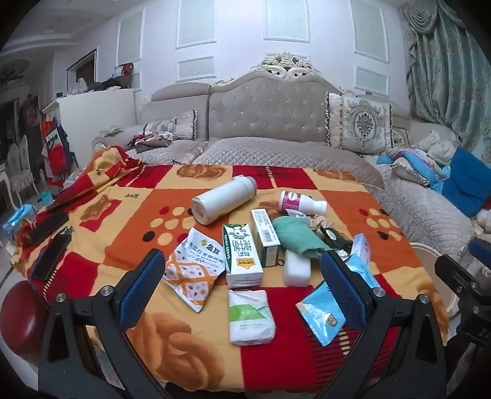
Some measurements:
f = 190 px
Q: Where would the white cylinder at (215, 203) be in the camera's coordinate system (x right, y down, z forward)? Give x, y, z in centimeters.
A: -5.6, 0.5, 38.3
